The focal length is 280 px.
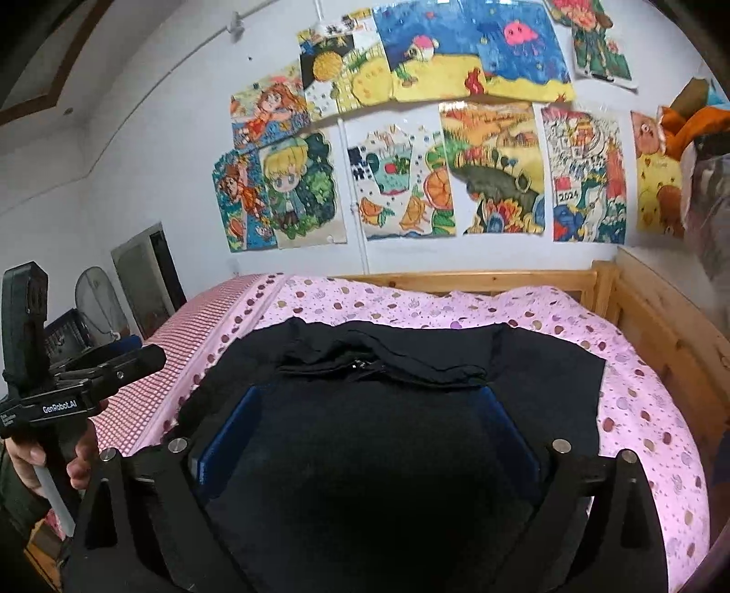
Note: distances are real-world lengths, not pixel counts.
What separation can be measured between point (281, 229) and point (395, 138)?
466mm

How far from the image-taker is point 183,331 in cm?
47.4

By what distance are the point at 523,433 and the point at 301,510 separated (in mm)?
144

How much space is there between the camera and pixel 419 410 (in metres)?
0.21

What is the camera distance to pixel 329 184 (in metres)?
0.76

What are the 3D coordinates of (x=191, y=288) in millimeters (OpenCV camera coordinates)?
(-866, -96, 1201)

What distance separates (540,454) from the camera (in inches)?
2.44

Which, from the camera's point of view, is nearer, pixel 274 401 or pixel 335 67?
pixel 274 401

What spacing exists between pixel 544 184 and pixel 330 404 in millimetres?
721

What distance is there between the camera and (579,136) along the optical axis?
468mm

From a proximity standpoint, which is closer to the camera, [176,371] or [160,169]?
[176,371]

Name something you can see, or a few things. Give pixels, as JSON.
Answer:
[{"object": "fan", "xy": [95, 297]}]

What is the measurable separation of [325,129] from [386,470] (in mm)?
816

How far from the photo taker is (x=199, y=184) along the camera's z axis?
0.90 m

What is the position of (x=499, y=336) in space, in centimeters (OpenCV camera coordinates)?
(15.1, 3.2, 29.5)

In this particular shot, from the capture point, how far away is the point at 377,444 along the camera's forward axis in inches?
7.24

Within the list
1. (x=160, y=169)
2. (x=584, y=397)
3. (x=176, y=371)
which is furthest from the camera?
(x=160, y=169)

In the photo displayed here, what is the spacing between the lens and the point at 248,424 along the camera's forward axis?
0.303 feet
